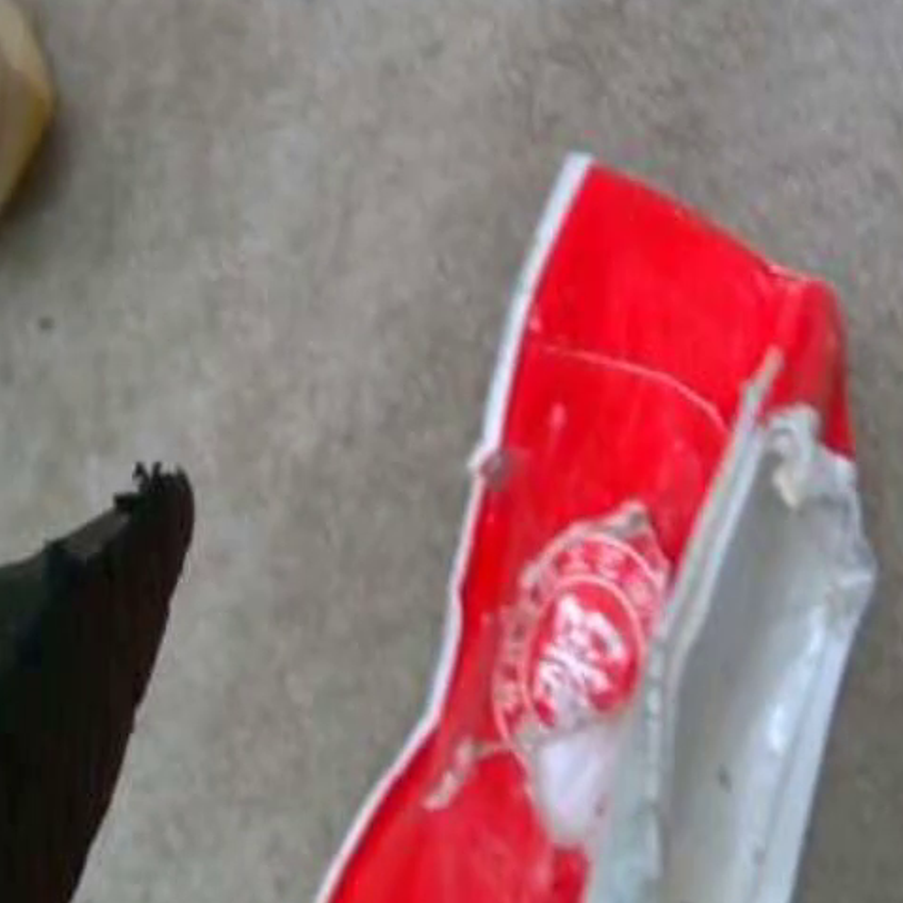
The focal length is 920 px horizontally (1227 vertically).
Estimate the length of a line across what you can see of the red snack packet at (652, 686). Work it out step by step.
True span ≈ 8.8 cm
Edges: (447, 618), (823, 743)
Span in pixels = √((823 − 447)² + (743 − 618)²) = 396 px
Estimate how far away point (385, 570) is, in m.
0.238
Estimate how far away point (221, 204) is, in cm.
26.4
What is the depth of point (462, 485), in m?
0.235
